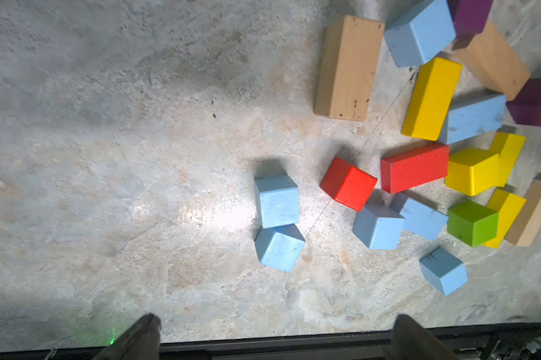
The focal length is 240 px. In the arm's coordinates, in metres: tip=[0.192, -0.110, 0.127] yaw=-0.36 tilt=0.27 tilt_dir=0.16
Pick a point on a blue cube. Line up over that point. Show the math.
Blue cube: at (420, 33)
Spot straight below the gripper: (242, 201)
Offset right in the picture ≈ 0.126 m
Offset up in the picture ≈ 0.118 m
Picture right, in the arm's axes = (cos(yaw), sin(yaw)) = (cos(-0.36), sin(-0.36)) = (0.936, -0.352)
Picture up, in the arm's axes = (-sin(yaw), cos(yaw)) = (0.352, 0.936)
Move = offset right × picture right + offset up × picture up = 0.126 × (0.936, -0.352) + 0.118 × (0.352, 0.936) = (0.159, 0.066) m
Target = tip + move = (0.192, -0.110) + (0.159, 0.066) = (0.351, -0.044) m
Distance to move = √(0.159² + 0.066²) = 0.172 m
Lined up to begin with (within 0.02 m)? 0.172 ≥ 0.02, so no
